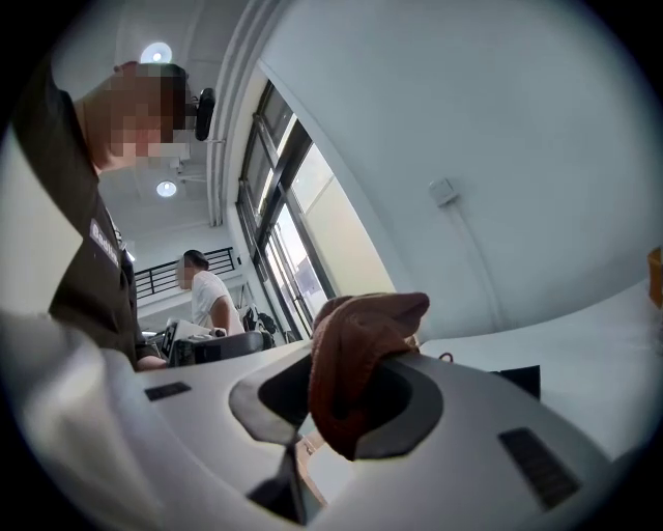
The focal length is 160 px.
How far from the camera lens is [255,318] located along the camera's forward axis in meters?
2.917

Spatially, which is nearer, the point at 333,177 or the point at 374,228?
the point at 374,228

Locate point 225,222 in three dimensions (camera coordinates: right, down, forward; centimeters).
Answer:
(-323.9, -125.5, 400.0)

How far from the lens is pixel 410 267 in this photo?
0.611 meters

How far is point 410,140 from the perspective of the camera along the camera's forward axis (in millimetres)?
461

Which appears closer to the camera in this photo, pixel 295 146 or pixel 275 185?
pixel 295 146

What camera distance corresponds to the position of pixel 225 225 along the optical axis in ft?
13.301

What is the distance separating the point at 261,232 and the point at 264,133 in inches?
63.07

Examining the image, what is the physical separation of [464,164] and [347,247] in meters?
0.991

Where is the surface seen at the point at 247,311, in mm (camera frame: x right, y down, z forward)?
(-1997, 1063, 3215)

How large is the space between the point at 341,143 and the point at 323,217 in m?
0.762

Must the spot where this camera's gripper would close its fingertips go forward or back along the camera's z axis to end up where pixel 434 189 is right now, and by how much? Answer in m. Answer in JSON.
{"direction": "forward", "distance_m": 0.345}

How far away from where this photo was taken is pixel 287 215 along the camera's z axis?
1839mm

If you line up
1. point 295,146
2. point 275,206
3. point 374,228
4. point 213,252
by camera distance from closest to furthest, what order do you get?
point 374,228 < point 295,146 < point 275,206 < point 213,252

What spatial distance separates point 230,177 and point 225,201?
787 mm

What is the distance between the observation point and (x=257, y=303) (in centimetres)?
314.8

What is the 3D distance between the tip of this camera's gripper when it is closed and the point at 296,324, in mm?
2636

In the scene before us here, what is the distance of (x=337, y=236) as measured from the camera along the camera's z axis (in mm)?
1349

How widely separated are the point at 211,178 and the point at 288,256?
3018 mm

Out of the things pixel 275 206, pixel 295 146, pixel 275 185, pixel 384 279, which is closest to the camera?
pixel 384 279

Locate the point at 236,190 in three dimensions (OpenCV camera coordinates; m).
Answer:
(-2.448, -1.860, 3.319)

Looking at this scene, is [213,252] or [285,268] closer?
[285,268]

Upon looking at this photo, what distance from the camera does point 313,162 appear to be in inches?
53.59

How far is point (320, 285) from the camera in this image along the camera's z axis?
1.581m

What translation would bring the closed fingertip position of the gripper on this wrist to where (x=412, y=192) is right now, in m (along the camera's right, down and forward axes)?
(0.301, -0.327, 0.420)

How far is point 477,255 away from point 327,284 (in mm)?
1258

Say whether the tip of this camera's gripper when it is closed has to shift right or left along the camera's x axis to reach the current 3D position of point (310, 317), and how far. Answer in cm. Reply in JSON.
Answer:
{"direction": "left", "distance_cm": 32.1}
